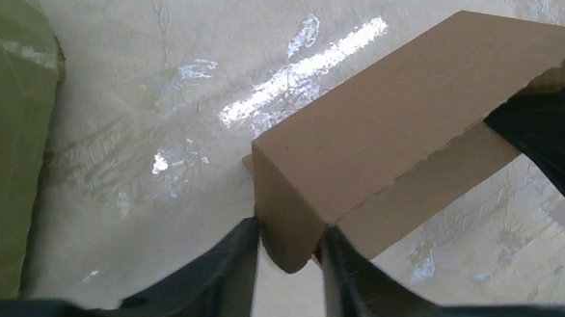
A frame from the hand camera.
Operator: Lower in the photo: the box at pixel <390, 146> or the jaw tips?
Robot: The jaw tips.
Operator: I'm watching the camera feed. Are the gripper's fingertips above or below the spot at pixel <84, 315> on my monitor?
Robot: Above.
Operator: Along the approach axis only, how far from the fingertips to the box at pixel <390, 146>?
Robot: 1.0 centimeters.
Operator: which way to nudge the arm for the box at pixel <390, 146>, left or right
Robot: Right.
